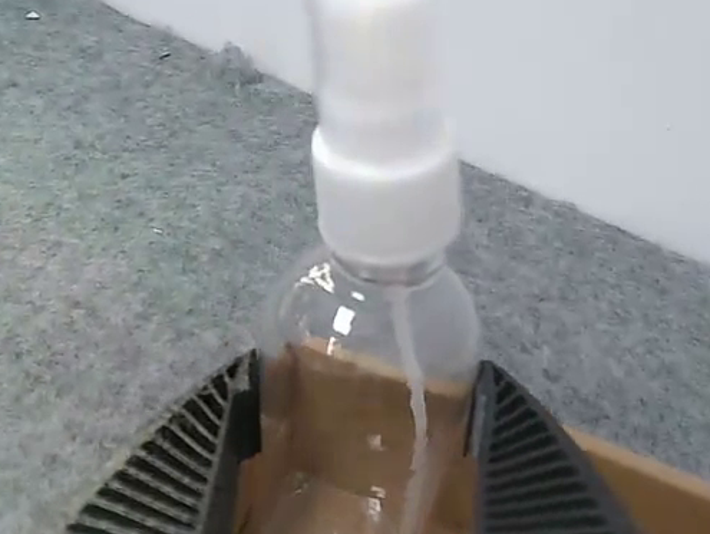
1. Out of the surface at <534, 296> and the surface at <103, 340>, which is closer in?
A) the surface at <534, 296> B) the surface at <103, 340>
B
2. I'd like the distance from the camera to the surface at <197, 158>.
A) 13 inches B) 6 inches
A
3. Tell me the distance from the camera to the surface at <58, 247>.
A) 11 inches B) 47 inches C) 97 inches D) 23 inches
A
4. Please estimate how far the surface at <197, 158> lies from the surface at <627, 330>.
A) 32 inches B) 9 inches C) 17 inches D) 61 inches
B
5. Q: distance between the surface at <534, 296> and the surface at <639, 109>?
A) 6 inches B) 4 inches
B
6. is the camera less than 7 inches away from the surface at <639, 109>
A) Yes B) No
B
